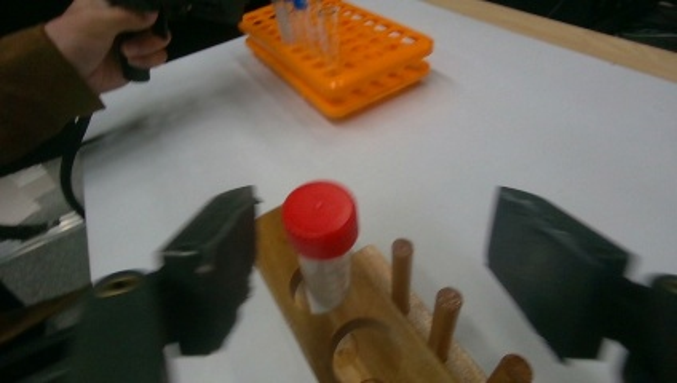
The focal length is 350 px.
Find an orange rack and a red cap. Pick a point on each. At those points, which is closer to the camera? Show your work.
Orange rack: pixel (379, 66), depth ~ 31.3 cm
Red cap: pixel (318, 206), depth ~ 9.3 cm
Comparison: 9.3 < 31.3
Closer to the camera: red cap
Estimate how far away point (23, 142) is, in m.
0.317
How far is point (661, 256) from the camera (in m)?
0.205
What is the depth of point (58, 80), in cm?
30.0
